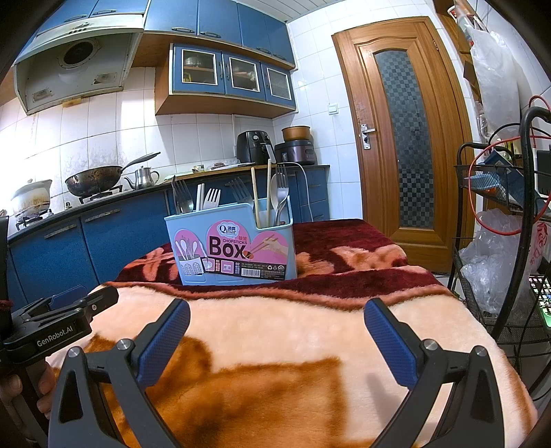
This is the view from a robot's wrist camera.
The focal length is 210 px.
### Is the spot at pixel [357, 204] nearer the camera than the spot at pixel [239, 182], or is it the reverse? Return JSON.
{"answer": "spot at pixel [239, 182]"}

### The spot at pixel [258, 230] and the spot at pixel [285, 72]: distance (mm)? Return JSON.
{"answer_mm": 1831}

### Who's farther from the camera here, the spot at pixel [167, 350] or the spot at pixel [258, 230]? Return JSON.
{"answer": "spot at pixel [258, 230]"}

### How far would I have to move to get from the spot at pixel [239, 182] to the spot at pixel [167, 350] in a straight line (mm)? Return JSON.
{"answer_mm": 1005}

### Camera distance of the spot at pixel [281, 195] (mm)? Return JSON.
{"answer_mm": 308}

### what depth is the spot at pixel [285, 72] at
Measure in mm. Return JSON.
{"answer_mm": 1414}

